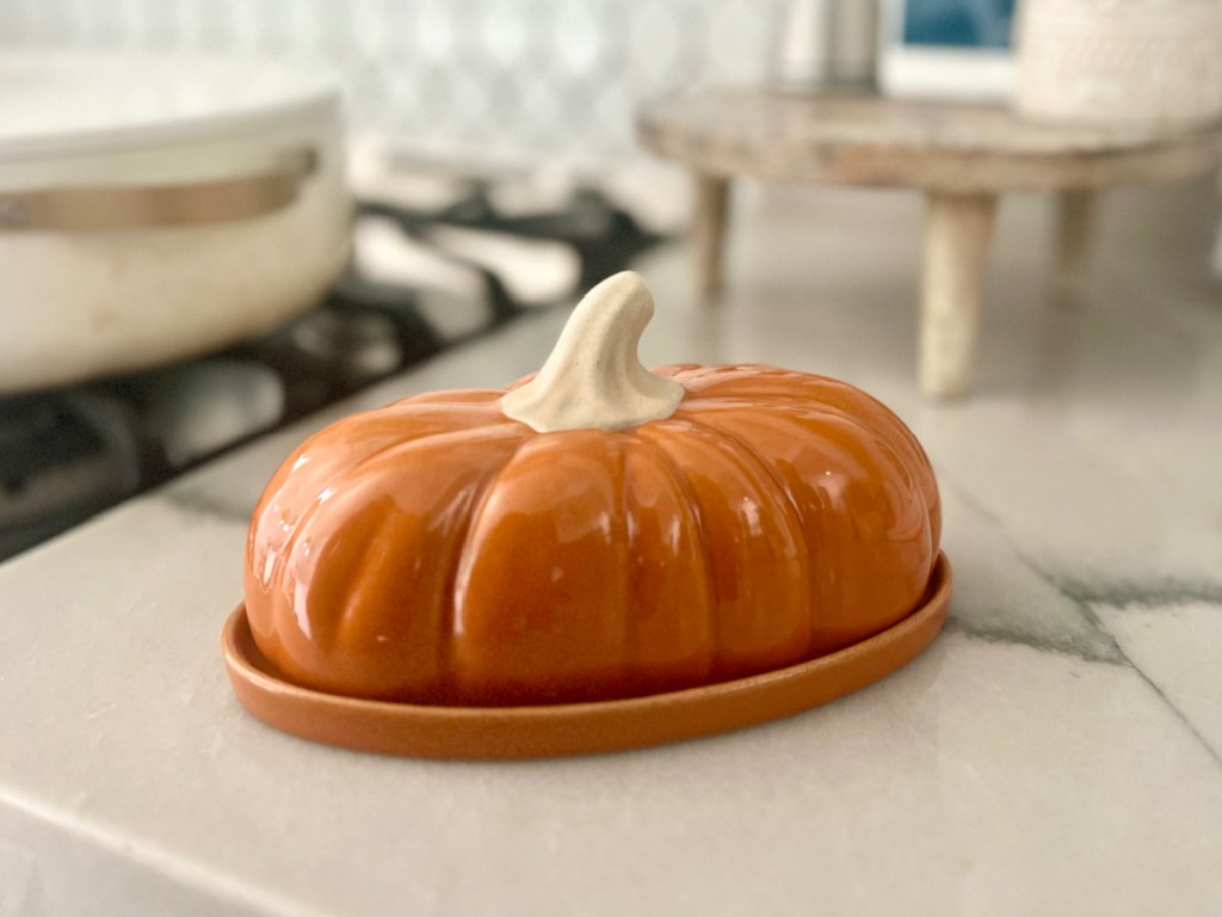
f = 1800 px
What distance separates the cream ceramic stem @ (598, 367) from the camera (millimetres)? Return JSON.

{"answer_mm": 476}

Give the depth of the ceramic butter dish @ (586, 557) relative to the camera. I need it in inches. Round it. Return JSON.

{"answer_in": 17}

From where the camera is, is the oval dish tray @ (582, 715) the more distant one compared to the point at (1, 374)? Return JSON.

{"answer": false}

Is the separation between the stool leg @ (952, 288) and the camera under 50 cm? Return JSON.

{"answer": false}

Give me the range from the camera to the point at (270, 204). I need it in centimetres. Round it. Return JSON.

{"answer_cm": 69}

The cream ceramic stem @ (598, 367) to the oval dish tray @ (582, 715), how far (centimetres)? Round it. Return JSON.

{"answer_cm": 9}

